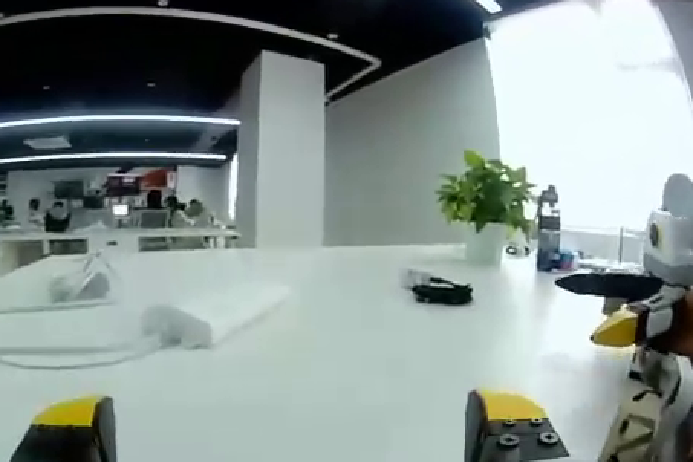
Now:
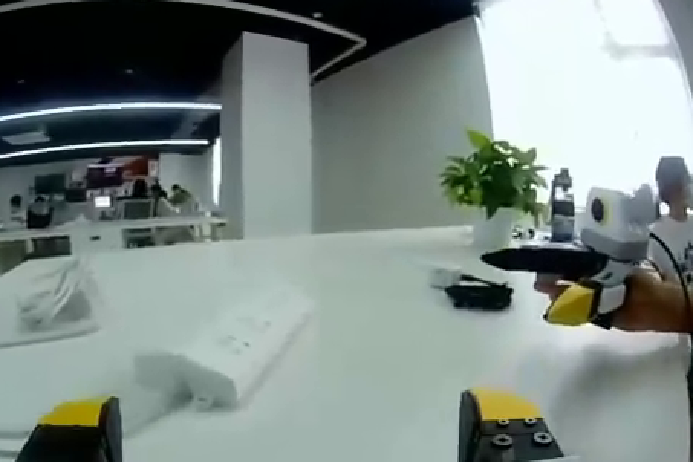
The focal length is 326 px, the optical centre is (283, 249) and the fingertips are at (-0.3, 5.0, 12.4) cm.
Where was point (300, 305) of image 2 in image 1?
[293, 300]
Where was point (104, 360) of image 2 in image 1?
[120, 326]
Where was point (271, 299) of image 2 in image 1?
[268, 294]
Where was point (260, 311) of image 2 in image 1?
[258, 303]
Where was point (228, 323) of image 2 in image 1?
[229, 311]
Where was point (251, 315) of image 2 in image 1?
[249, 307]
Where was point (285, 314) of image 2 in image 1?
[279, 307]
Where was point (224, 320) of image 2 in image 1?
[225, 309]
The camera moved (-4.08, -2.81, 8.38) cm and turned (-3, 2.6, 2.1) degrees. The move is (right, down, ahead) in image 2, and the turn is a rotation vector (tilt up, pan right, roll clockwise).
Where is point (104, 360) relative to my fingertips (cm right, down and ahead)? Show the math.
In image 1: (120, 326)
Lens distortion: too large to triangulate
Estimated depth ~ 25.6 cm
Right of the camera ~ -16.5 cm
Down from the camera ~ 10.2 cm
From the fingertips = (right, down, depth) - fingertips = (-16.5, 10.2, 25.6) - (-0.3, 5.0, 12.4) = (-16.2, 5.2, 13.2) cm
Is that point where the fingertips would close? no
